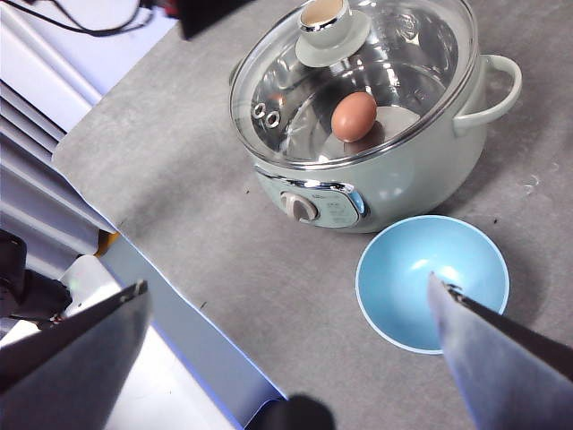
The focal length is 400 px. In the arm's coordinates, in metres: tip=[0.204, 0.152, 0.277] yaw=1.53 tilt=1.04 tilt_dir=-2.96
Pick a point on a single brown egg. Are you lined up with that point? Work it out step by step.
Single brown egg: at (353, 116)
Where the gripper would land if lowered vertically: (399, 423)
Offset right in the picture ≈ 0.004 m
Offset up in the picture ≈ 0.270 m
Picture right, in the arm's axes = (cos(yaw), sin(yaw)) = (cos(1.53), sin(1.53)) = (0.041, 0.999)
Picture up, in the arm's axes = (-sin(yaw), cos(yaw)) = (-0.999, 0.041)
Move = offset right · picture right + offset up · picture up = 0.004 · (0.041, 0.999) + 0.270 · (-0.999, 0.041) = (-0.270, 0.015) m
New position = tip + move = (0.204, 0.152) + (-0.270, 0.015) = (-0.066, 0.167) m
Length of the move = √((-0.270)² + 0.015²) = 0.270 m
Lined up (within 0.02 m)? 0.270 ≥ 0.02, so no
